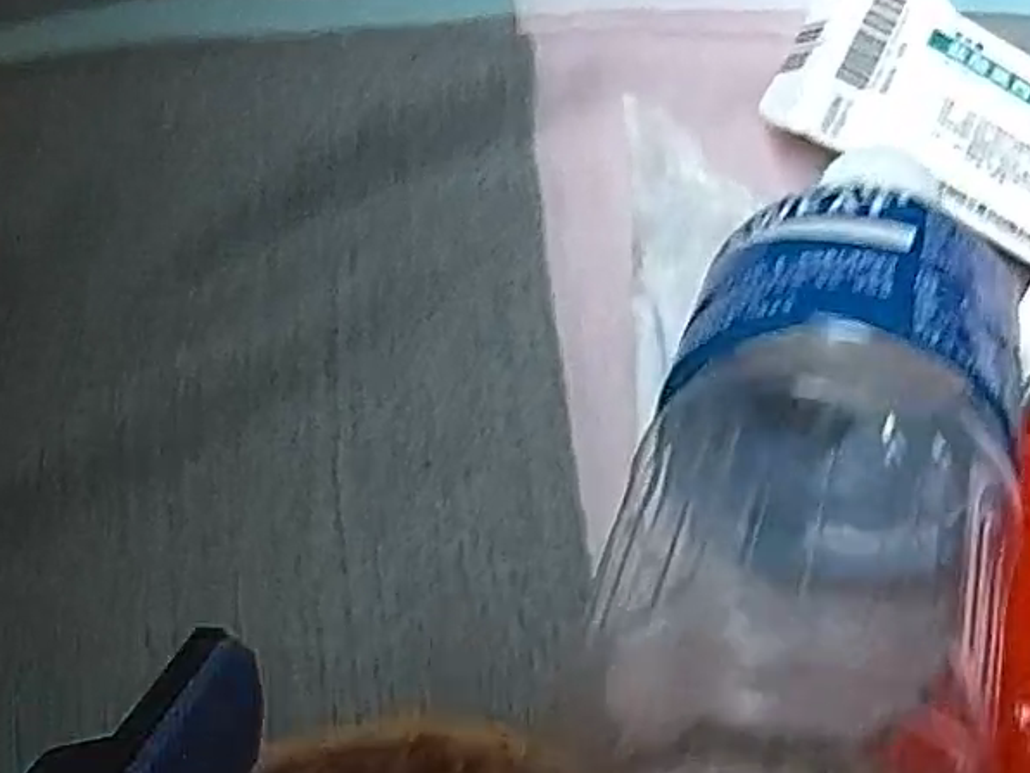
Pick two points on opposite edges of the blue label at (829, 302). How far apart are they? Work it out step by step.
Real size ≈ 5.5 cm
Edges: (704, 288), (1014, 325)
Size in pixels = √((1014 − 704)² + (325 − 288)²) = 312 px
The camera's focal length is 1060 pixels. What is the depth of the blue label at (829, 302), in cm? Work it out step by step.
Depth = focal length × real size / size in pixels = 1060 × 5.5 / 312 = 18.7 cm
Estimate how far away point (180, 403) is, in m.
0.201
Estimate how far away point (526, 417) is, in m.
0.218
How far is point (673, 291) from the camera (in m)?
0.231
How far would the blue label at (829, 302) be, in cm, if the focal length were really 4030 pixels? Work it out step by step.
Depth = focal length × real size / size in pixels = 4030 × 5.5 / 312 = 71.0 cm
